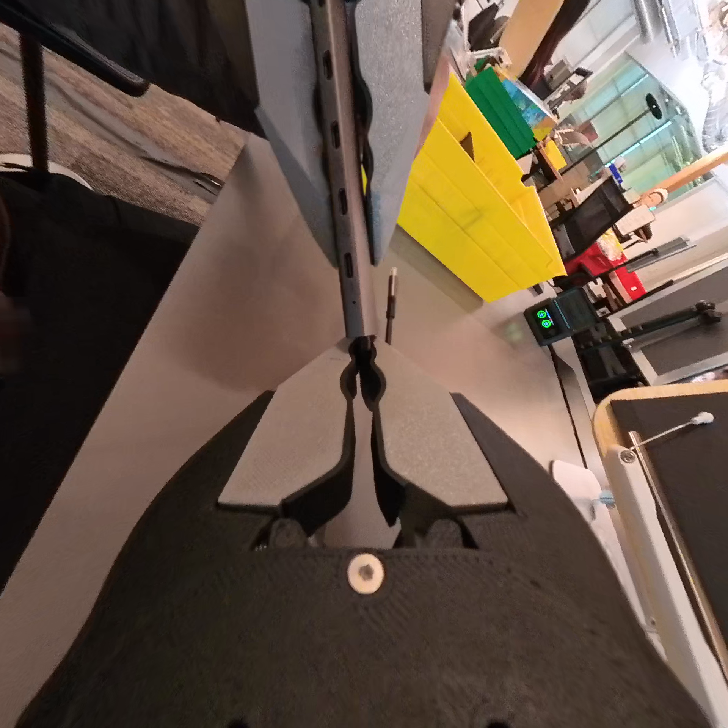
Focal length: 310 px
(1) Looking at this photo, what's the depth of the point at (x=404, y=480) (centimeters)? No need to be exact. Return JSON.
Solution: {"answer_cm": 7}
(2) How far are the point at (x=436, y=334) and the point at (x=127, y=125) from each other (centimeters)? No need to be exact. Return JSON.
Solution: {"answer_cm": 138}
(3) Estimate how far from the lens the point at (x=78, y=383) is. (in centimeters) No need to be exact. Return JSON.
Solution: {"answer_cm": 24}
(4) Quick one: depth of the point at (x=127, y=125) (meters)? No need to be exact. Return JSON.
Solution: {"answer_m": 1.04}
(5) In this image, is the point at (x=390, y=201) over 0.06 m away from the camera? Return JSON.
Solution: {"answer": true}
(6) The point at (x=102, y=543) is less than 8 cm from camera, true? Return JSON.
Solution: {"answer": false}
